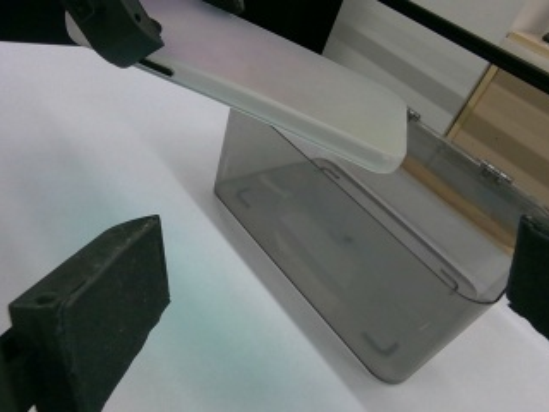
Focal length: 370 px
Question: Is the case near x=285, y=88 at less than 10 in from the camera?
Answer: yep

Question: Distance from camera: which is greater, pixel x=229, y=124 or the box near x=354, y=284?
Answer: pixel x=229, y=124

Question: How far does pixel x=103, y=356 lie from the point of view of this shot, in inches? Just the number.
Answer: 2.7

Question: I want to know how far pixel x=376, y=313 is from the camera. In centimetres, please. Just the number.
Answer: 22.7

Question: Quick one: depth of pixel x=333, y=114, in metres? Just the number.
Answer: 0.154

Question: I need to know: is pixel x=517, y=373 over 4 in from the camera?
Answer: yep

